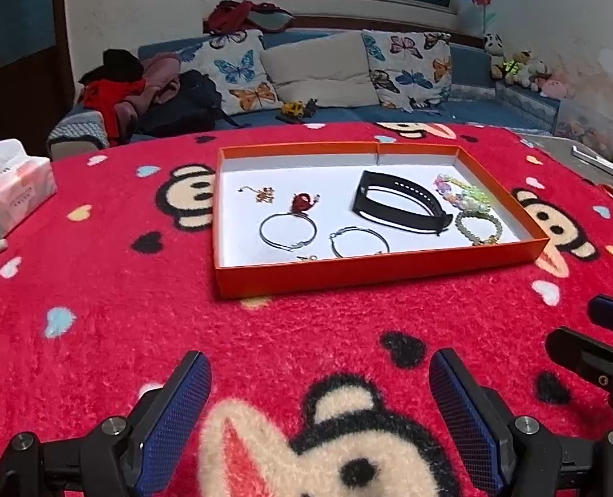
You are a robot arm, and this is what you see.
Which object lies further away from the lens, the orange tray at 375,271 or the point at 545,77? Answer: the point at 545,77
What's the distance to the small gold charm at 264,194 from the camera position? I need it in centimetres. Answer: 35cm
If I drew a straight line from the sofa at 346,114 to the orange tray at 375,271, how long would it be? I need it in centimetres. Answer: 150cm
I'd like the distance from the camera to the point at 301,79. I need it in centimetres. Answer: 167cm
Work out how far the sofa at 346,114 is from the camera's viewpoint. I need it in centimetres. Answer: 159cm
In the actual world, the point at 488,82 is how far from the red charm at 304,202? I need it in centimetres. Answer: 237cm
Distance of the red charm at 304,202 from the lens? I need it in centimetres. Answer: 32cm
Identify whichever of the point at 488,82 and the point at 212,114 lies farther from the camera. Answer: the point at 488,82
